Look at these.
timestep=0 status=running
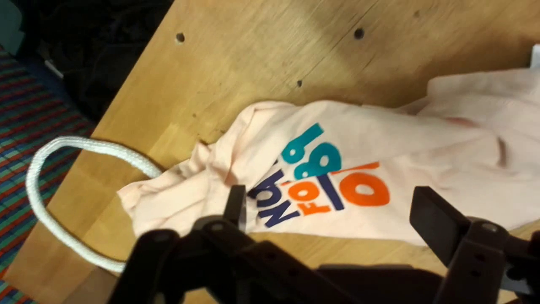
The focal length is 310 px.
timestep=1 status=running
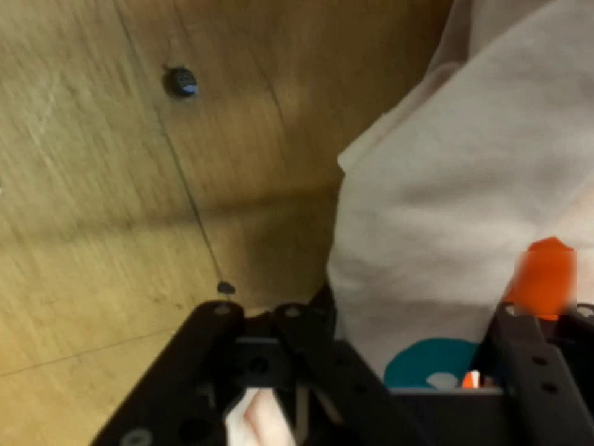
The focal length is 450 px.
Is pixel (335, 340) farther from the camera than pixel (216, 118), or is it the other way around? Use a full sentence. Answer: Checking pixel (335, 340) against pixel (216, 118), the farther from the camera turns out to be pixel (216, 118).
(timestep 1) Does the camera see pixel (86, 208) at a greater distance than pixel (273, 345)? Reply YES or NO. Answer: YES.
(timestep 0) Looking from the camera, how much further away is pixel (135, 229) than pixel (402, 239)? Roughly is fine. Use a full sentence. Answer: Subtracting the depth of pixel (402, 239) from that of pixel (135, 229) gives 6 centimeters.
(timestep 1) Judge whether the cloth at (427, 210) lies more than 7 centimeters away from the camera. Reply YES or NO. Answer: YES.
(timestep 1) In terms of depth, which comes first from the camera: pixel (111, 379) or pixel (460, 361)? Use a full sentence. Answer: Looking at pixel (111, 379) and pixel (460, 361), what sits nearer the lens is pixel (460, 361).
